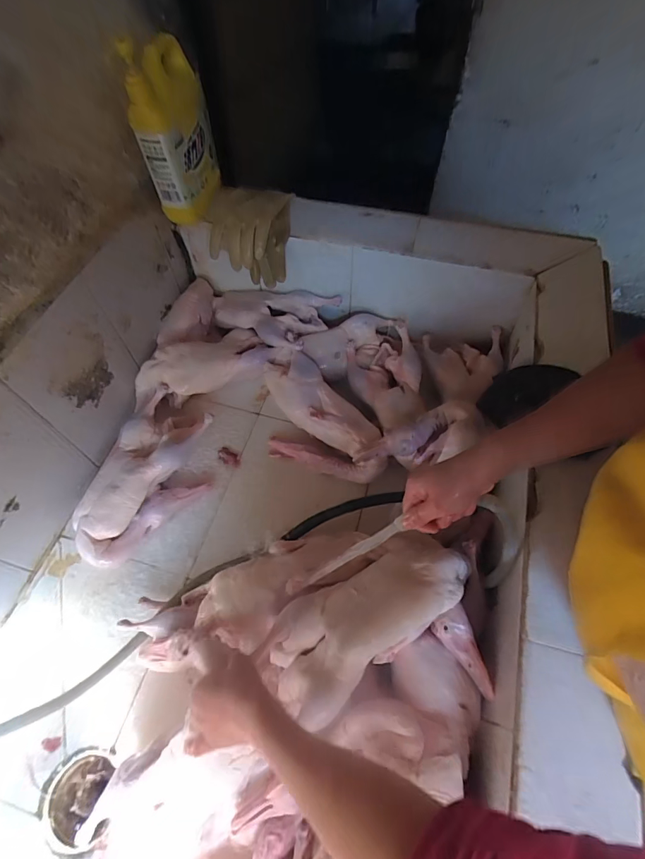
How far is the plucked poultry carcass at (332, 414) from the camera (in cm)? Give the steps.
Opposite edges: (266, 365), (378, 476)
Real span ≈ 29.3 cm
Apparent span = √((378 - 266)² + (476 - 365)²) = 158 px
Focal length ≈ 420 px
Depth = focal length × real span / apparent span = 420 × 29.3 / 158 = 77.9 cm
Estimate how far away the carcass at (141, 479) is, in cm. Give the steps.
Opposite edges: (196, 414), (107, 566)
Real span ≈ 31.5 cm
Apparent span = √((196 - 107)² + (566 - 414)²) = 176 px
Depth = focal length × real span / apparent span = 420 × 31.5 / 176 = 75.2 cm
